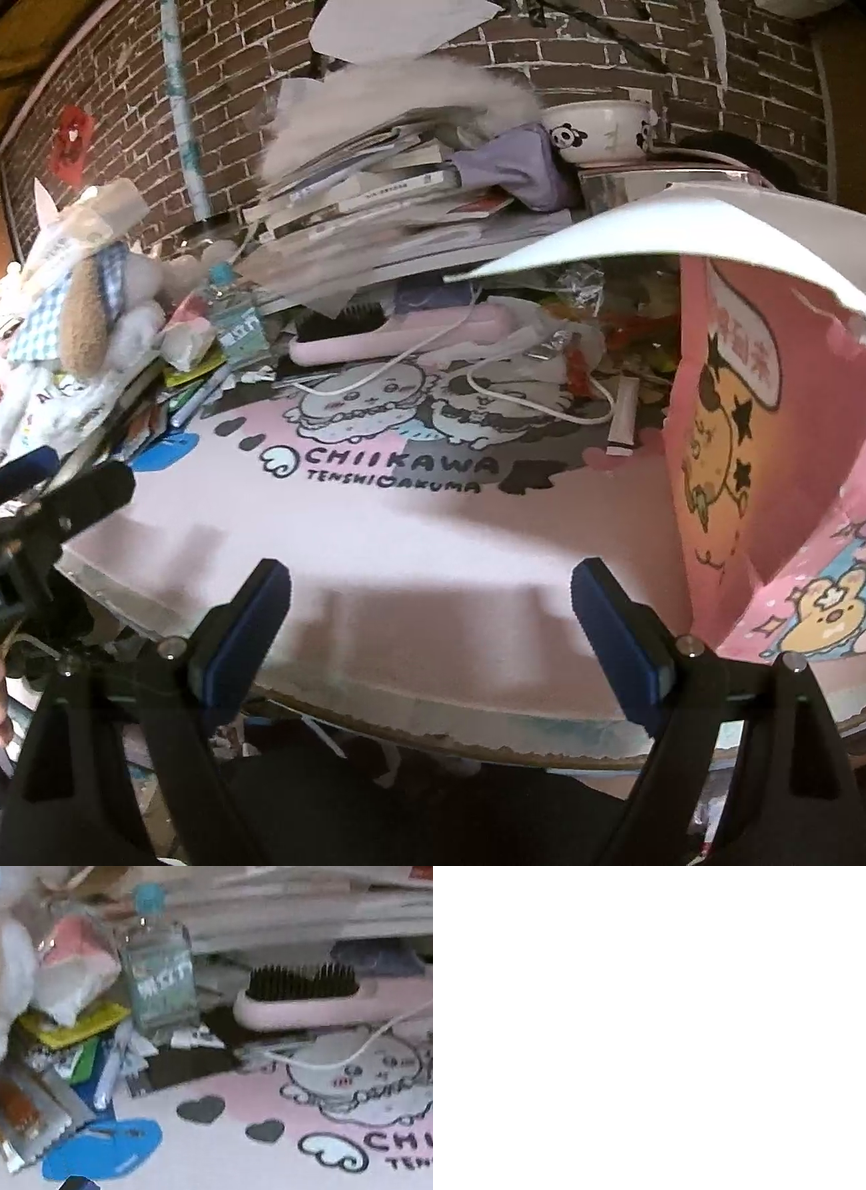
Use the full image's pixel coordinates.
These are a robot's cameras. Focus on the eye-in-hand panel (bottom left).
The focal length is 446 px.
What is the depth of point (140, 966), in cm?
29.8
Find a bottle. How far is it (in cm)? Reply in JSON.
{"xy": [159, 973], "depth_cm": 30.6}
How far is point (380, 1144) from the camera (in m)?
0.244
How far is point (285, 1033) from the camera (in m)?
0.334
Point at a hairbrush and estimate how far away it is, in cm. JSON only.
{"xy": [310, 999], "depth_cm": 32.4}
